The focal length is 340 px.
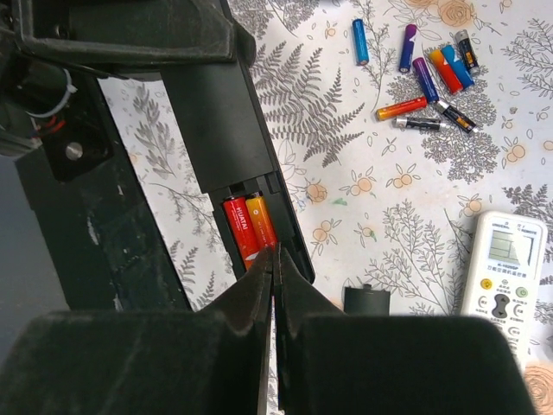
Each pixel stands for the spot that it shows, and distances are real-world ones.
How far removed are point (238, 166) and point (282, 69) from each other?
23.2 cm

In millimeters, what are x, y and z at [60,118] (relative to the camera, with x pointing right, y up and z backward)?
(-238, 102, -370)

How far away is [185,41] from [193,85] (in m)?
0.02

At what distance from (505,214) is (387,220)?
90 millimetres

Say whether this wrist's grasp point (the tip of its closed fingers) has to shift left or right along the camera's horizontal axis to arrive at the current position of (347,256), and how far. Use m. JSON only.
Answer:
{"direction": "right", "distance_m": 0.065}

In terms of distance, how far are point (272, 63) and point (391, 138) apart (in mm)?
140

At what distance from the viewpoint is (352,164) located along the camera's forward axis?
31.2 cm

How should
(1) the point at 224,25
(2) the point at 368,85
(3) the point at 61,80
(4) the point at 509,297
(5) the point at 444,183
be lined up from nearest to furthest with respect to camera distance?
(1) the point at 224,25 → (4) the point at 509,297 → (5) the point at 444,183 → (2) the point at 368,85 → (3) the point at 61,80

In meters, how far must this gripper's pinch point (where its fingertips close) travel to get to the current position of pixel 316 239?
0.17

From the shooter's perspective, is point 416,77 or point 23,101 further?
point 23,101

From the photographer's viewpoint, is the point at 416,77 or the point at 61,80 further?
the point at 61,80

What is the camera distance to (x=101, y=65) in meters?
0.17

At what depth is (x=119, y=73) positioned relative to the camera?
6.78 inches

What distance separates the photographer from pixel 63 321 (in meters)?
0.03

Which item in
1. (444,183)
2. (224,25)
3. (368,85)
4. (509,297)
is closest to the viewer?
(224,25)

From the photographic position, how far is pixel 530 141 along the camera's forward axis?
0.944ft

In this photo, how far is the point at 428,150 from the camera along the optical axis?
0.990 feet

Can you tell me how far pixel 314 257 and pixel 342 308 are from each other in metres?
0.05

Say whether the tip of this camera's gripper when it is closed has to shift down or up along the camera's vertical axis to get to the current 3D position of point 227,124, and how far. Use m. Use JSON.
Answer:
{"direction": "up", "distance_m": 0.055}

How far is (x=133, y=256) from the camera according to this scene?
34.3 cm

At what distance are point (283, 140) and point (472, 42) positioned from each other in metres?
0.19

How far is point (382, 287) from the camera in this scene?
0.29m

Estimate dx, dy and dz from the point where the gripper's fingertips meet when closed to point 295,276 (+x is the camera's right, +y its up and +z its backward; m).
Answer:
(0.007, -0.001, 0.042)

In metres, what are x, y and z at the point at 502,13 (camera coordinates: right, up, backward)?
(0.205, 0.180, -0.305)

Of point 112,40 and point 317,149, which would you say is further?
point 317,149

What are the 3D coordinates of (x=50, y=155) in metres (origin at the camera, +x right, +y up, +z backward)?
(-0.248, 0.061, -0.368)

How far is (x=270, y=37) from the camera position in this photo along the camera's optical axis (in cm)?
34.3
